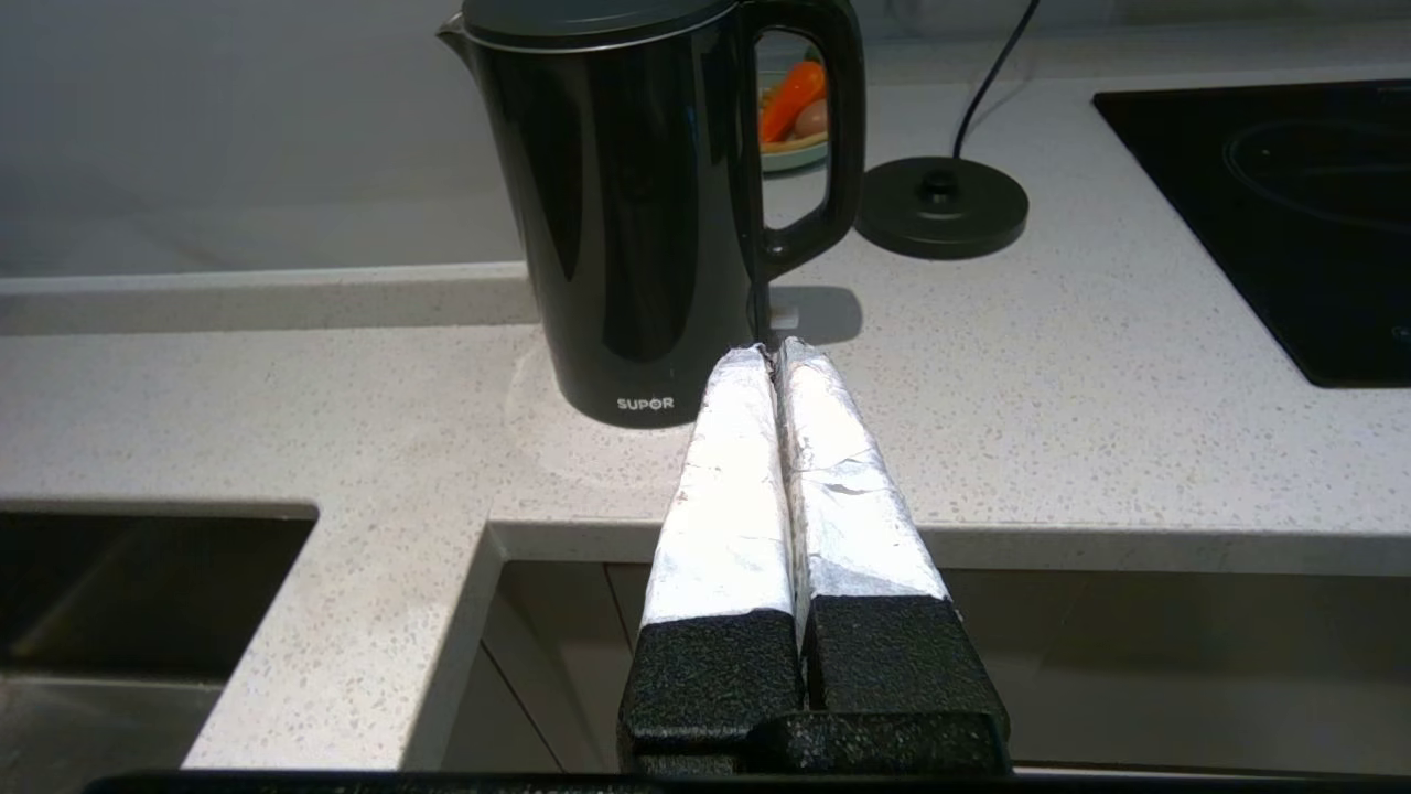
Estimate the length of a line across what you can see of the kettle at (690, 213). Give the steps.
Real size ≈ 18.4 cm
Opposite edges: (514, 213), (854, 213)
Size in pixels = 854 − 514 = 340 px
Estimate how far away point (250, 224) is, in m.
0.495
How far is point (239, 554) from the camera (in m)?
0.451
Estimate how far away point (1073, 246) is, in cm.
53.1
